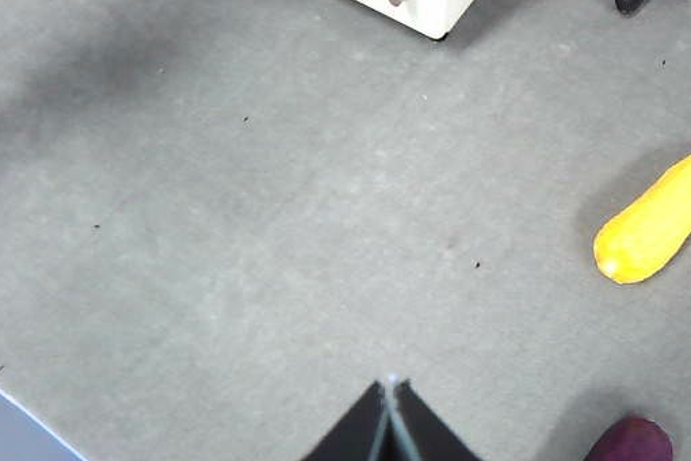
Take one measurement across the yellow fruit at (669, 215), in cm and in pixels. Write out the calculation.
Actual size ≈ 3.9 cm
Opposite edges: (648, 190), (687, 235)
Size in the image = √((687 - 648)² + (235 - 190)²) = 60 px
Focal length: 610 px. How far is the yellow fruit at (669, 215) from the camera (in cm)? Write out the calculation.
Distance from the camera = focal length × actual size / size in the image = 610 × 3.9 / 60 = 39.6 cm
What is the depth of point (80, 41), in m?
0.506
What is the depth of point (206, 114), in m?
0.480
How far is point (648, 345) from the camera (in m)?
0.412
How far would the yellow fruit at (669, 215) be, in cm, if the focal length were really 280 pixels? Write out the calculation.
Distance from the camera = focal length × actual size / size in the image = 280 × 3.9 / 60 = 18.2 cm
